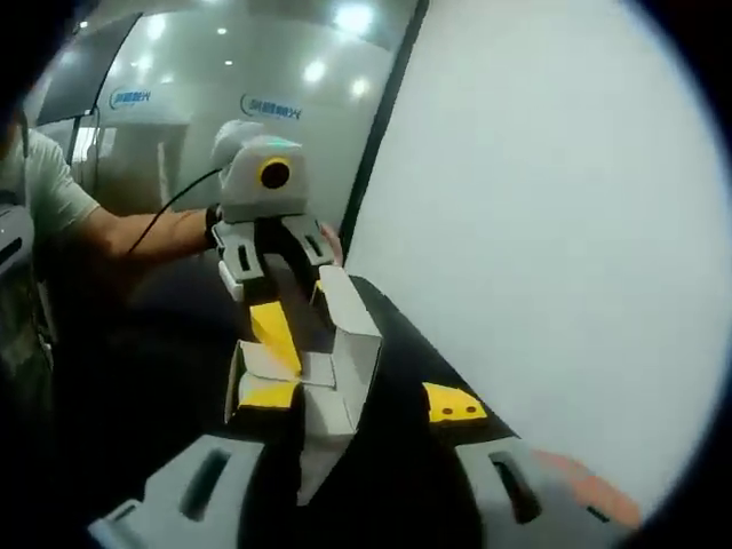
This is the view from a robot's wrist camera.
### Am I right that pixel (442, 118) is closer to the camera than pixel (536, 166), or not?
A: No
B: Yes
A

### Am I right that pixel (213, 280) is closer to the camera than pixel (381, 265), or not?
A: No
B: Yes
B

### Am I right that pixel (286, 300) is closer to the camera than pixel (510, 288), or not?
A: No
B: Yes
A

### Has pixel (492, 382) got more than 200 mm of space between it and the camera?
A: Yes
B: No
A

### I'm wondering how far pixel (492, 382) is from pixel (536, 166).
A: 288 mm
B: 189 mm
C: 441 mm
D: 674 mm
C

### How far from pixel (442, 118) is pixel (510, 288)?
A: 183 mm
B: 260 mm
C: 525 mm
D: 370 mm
C

